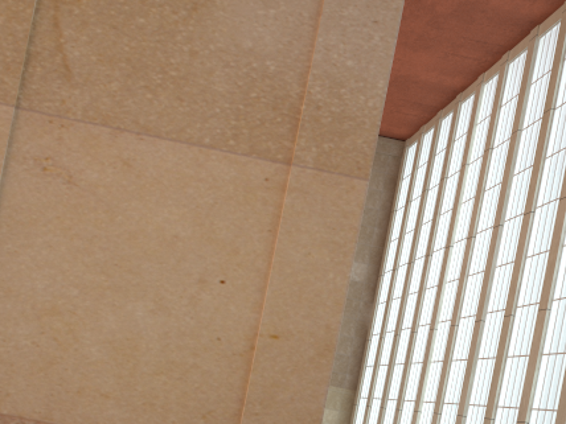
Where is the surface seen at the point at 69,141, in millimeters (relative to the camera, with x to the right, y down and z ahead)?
(-1458, -476, 8043)

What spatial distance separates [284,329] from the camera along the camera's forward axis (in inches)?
316

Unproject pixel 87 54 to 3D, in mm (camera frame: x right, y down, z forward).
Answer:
(-1337, -1066, 8151)

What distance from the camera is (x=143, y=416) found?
784cm

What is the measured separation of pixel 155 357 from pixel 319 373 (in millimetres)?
1132

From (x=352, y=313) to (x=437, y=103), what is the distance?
1265cm

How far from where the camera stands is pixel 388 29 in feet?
27.6

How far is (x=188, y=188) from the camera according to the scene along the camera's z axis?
26.6 ft

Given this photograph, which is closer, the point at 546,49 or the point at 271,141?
the point at 271,141

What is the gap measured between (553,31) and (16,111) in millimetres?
36969

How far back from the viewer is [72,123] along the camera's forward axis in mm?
8069

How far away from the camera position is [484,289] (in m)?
43.0

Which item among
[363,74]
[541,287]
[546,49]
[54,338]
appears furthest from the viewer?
[546,49]

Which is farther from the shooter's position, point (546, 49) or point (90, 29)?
point (546, 49)

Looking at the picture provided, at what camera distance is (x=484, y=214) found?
150 ft

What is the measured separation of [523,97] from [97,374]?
37912 mm

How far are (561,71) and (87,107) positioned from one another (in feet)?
113

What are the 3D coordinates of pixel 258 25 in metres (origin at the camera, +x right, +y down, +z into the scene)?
(-0.18, -1.27, 8.33)

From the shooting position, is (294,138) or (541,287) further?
(541,287)

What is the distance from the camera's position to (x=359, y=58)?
8.36 m

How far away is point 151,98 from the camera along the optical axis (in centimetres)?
816

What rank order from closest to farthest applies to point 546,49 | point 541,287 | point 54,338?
point 54,338 → point 541,287 → point 546,49

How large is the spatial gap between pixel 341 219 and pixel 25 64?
2.41 m
